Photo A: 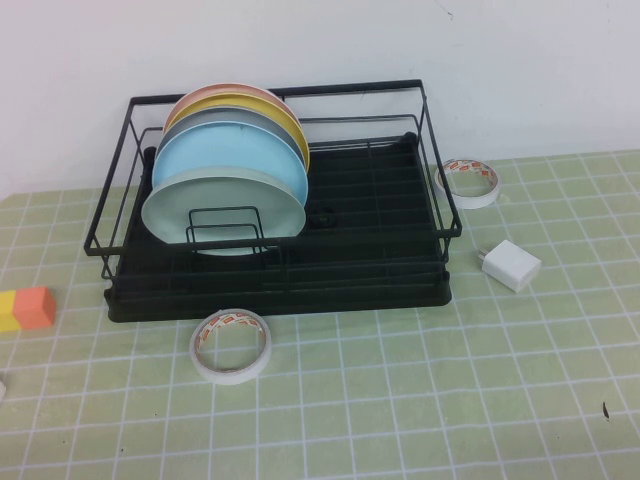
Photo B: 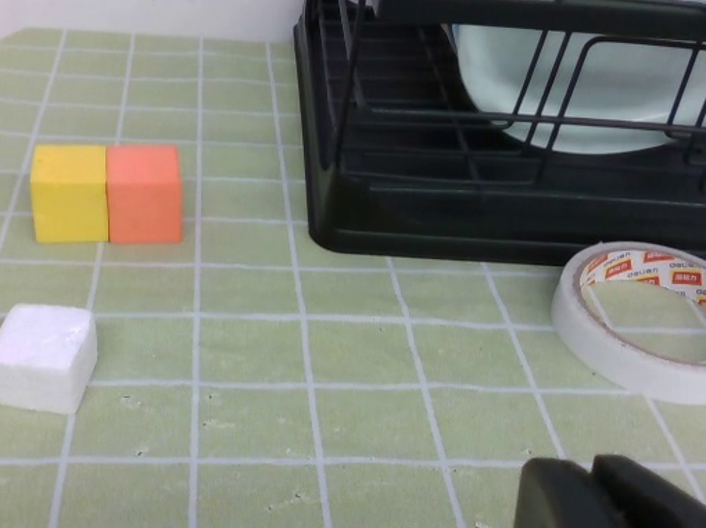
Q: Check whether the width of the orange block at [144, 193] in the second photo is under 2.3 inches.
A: yes
